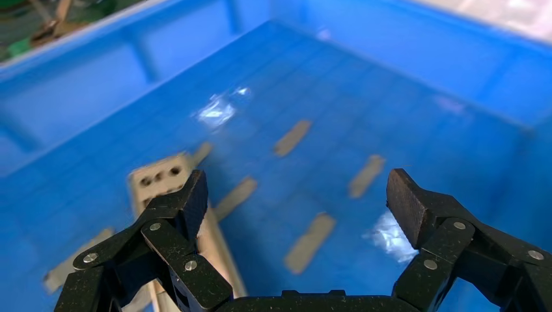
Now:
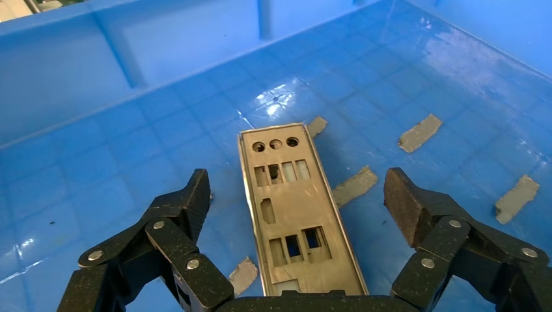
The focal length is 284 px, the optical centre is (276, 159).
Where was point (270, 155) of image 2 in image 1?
[156, 186]
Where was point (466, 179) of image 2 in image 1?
[329, 168]
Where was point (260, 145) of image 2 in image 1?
[147, 181]
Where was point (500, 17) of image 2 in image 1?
[347, 26]
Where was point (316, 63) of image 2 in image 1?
[202, 93]
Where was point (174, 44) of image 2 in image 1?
[60, 104]
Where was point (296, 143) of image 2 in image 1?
[179, 171]
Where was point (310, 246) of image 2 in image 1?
hidden
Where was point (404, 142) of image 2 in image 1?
[280, 148]
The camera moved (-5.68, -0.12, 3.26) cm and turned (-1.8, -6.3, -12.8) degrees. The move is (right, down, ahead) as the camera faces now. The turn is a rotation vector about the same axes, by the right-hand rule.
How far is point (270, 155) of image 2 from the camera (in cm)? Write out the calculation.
Match in image 1: (156, 186)
Lens distortion: small
Without the rotation = (156, 186) rotated by (1.8, 6.3, 12.8) degrees = (189, 153)
Shift in x = 189 - 270 = -81 px
Pixels from centre = 189 - 276 = -87 px
Depth = (focal length · move right - pixels from centre · move ahead) / shift = (284 · (-5.68) - (-87) · 3.26) / (-81) = (-1613.12 - (-283.62)) / (-81) = -1329.5 / (-81) = 16.4 cm
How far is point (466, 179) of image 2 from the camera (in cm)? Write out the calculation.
Match in image 1: (329, 168)
Lens distortion: small
Without the rotation = (329, 168) rotated by (1.8, 6.3, 12.8) degrees = (359, 175)
Shift in x = 359 - 466 = -107 px
Pixels from centre = 359 - 276 = 83 px
Depth = (focal length · move right - pixels from centre · move ahead) / shift = (284 · (-5.68) - 83 · 3.26) / (-107) = (-1613.12 - 270.58) / (-107) = -1883.7 / (-107) = 17.6 cm
